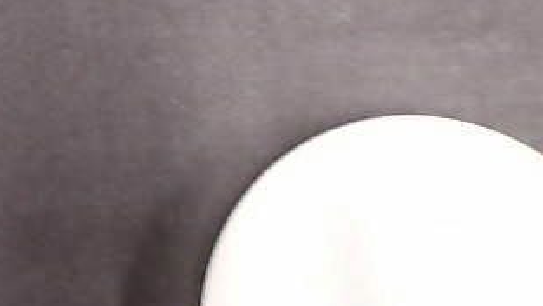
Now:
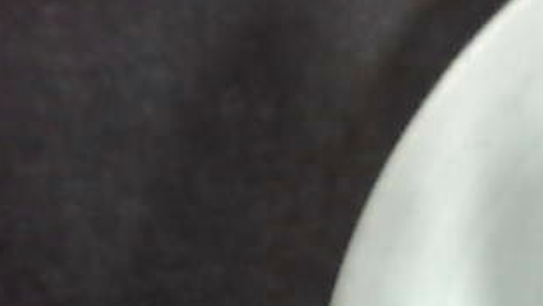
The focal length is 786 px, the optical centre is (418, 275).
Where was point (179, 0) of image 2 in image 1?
[150, 180]
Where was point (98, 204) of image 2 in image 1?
[115, 255]
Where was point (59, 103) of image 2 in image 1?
[101, 218]
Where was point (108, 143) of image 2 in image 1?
[120, 232]
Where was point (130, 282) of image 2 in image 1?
[128, 286]
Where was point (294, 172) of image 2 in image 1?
[199, 243]
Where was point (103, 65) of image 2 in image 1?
[119, 203]
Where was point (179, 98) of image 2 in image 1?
[150, 215]
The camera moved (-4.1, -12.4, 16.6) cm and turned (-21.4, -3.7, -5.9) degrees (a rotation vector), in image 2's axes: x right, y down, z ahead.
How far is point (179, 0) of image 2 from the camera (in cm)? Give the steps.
In image 1: (150, 180)
Lens distortion: small
Without the rotation = (150, 180) rotated by (21.4, 3.7, 5.9) degrees = (203, -171)
Disparity in y = -171 - 0 = -171 px
Pixels from centre = -171 - 275 = -446 px
Depth = (focal length * move down - pixels from centre * move ahead) / disparity = (786 * (-12.4) - (-446) * 16.6) / (-171) = (-9746.4 - (-7403.6)) / (-171) = -2342.8 / (-171) = 13.7 cm
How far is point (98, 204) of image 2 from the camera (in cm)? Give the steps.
In image 1: (115, 255)
Lens distortion: small
Without the rotation = (115, 255) rotated by (21.4, 3.7, 5.9) degrees = (168, -84)
Disparity in y = -84 - 204 = -288 px
Pixels from centre = -84 - 275 = -359 px
Depth = (focal length * move down - pixels from centre * move ahead) / disparity = (786 * (-12.4) - (-359) * 16.6) / (-288) = (-9746.4 - (-5959.4)) / (-288) = -3787 / (-288) = 13.1 cm
